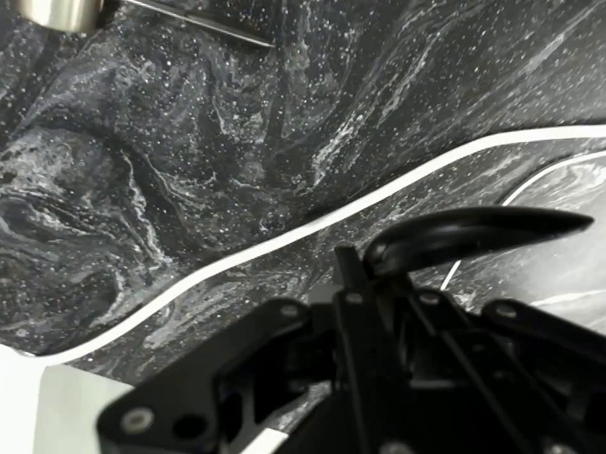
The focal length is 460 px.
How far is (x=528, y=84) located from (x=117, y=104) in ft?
0.944

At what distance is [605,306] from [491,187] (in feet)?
0.822

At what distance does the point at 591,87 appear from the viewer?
1.176 feet

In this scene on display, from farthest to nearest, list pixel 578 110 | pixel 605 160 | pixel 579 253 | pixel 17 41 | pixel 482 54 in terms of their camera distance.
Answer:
1. pixel 579 253
2. pixel 605 160
3. pixel 578 110
4. pixel 482 54
5. pixel 17 41

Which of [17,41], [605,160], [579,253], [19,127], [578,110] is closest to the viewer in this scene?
[17,41]

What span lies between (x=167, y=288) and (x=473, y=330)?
1.032ft

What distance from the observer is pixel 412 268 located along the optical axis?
6.09 inches

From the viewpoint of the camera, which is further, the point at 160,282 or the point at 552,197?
the point at 552,197

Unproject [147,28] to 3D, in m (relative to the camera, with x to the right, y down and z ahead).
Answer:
(-0.092, -0.118, 0.270)

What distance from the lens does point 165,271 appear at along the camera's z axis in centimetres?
37.2

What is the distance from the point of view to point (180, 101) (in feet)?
0.979

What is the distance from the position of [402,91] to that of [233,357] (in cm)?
27.1

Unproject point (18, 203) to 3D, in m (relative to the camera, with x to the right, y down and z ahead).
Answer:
(-0.198, -0.017, 0.313)

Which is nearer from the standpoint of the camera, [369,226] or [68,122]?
[68,122]

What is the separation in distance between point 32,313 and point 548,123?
0.437 meters

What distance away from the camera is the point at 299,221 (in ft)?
1.221

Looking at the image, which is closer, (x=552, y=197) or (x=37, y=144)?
(x=37, y=144)

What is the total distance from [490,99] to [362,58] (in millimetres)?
106

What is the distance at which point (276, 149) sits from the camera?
33.2 cm

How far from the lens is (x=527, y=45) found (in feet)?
1.076

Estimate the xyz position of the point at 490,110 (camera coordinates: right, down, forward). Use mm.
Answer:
(138, -86, 351)

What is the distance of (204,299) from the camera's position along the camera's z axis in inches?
15.63

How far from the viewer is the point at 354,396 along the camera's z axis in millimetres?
84
